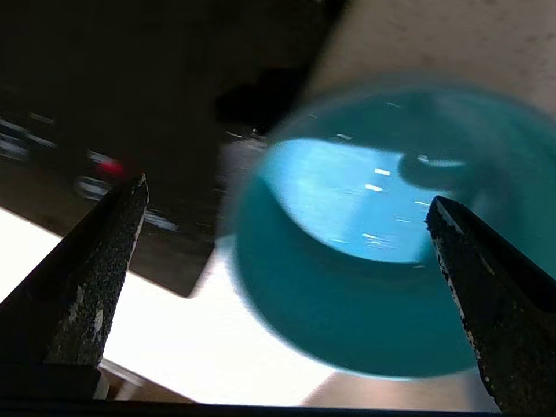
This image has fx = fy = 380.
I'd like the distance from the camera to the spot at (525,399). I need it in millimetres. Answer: ~75 millimetres.
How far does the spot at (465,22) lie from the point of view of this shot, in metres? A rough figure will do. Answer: ~0.14 metres.
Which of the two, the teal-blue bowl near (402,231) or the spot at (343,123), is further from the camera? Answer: The teal-blue bowl near (402,231).
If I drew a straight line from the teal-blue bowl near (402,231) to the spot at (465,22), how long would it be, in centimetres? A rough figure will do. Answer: ~9 centimetres.
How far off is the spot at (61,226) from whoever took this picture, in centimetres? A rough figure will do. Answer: ~21 centimetres.
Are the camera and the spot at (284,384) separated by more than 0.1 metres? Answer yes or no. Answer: Yes.
